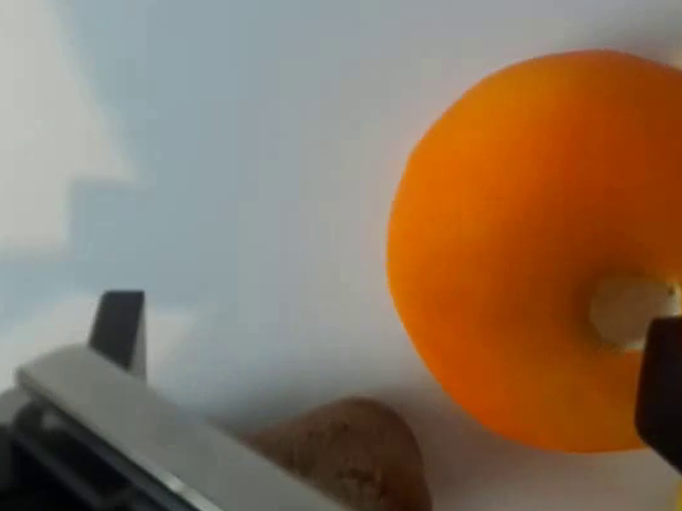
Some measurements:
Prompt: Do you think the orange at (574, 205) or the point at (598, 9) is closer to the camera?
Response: the orange at (574, 205)

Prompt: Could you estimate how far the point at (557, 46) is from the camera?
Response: 205 mm

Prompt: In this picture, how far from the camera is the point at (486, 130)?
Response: 172 mm

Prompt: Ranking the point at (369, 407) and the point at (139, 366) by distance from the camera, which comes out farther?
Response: the point at (369, 407)

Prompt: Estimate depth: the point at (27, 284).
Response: 236 mm

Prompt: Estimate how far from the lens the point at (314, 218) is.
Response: 223 mm

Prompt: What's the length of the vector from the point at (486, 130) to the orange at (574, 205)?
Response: 21 mm

